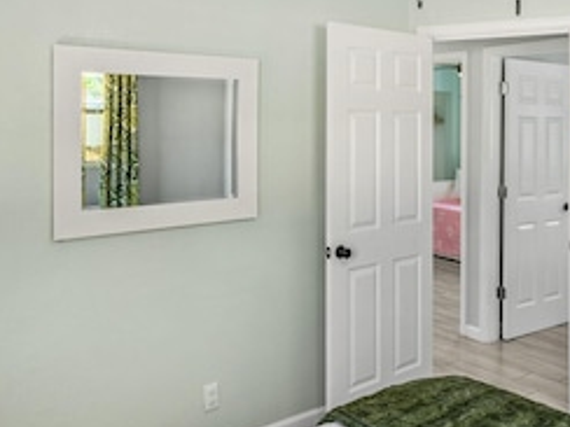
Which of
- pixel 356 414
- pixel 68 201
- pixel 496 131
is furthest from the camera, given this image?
pixel 496 131

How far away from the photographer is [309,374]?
3.47 m

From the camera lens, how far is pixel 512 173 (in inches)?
182

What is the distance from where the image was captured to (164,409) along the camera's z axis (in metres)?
3.02

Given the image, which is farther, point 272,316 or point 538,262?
point 538,262

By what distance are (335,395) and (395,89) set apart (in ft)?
5.14

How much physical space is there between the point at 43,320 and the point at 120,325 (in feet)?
1.01

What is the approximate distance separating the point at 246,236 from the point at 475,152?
223cm

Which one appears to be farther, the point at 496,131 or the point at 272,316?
the point at 496,131

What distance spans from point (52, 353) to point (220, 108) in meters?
1.21

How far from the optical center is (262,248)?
324 centimetres

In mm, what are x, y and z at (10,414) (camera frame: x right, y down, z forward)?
(-994, 721, 2645)

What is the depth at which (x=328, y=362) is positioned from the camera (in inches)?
131

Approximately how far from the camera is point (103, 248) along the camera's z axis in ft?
9.16

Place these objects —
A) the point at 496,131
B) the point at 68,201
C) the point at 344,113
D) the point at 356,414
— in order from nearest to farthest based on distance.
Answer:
the point at 356,414 < the point at 68,201 < the point at 344,113 < the point at 496,131

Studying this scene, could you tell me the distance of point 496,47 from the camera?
450 cm

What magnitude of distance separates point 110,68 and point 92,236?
26.3 inches

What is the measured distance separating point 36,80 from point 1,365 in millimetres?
1049

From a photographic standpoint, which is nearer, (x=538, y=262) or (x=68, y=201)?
(x=68, y=201)

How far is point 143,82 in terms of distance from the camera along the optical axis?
281 centimetres

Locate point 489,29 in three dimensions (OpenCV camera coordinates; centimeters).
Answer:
(109, -98, 344)

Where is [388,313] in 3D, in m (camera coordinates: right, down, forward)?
(0.56, 0.51, 3.58)

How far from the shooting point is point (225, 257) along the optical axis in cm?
312
